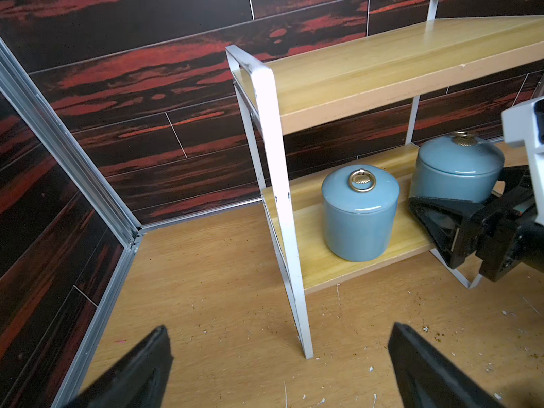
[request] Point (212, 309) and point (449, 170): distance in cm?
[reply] 41.2 cm.
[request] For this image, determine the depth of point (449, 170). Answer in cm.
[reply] 22.3 cm.
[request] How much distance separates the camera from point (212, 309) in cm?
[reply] 42.7 cm.
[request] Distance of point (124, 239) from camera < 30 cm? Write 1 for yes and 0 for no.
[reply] 0
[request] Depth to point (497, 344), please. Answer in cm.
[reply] 30.2 cm.
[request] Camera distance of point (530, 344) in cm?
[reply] 29.6 cm.
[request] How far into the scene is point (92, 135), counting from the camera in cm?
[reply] 50.8 cm.
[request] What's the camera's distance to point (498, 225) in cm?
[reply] 17.8 cm.
